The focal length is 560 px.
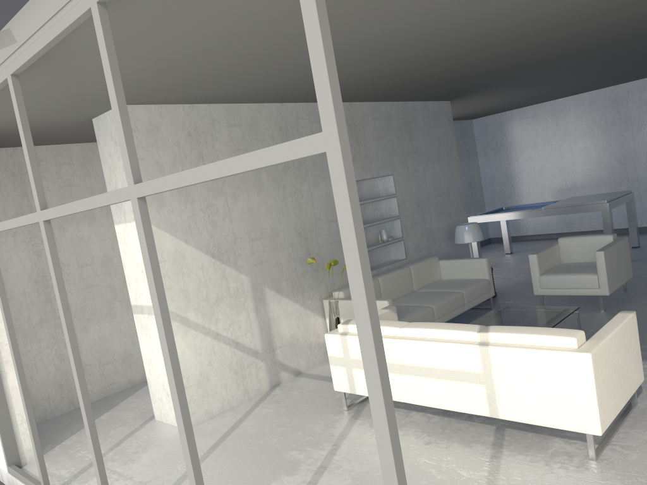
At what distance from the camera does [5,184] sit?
5.01m

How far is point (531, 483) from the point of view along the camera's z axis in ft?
9.24

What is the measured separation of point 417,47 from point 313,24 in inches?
111

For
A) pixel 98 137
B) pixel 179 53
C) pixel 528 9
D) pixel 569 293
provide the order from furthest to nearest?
pixel 569 293, pixel 98 137, pixel 528 9, pixel 179 53

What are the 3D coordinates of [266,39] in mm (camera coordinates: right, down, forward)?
(-312, -1121, 3093)

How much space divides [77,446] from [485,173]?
353 inches

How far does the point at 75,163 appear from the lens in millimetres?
5470

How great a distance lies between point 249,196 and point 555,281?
3.22 metres

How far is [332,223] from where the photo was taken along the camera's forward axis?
18.5 feet

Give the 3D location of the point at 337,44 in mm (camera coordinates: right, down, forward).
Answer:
(84, -1226, 3467)

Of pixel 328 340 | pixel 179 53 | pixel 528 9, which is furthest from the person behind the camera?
pixel 328 340

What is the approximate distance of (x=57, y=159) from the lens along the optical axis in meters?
5.35

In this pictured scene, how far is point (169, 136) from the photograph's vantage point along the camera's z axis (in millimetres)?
4371

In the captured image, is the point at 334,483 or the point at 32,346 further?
the point at 32,346

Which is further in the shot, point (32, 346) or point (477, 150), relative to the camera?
point (477, 150)

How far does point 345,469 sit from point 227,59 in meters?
2.53

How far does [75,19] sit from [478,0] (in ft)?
6.79

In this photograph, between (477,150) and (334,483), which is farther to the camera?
(477,150)

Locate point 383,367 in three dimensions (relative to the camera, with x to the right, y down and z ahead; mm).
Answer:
(151, 316, 1413)

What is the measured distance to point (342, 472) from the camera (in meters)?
3.26

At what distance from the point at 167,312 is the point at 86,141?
3.95m

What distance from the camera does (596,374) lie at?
2851 mm

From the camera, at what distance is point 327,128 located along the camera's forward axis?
1.36 meters
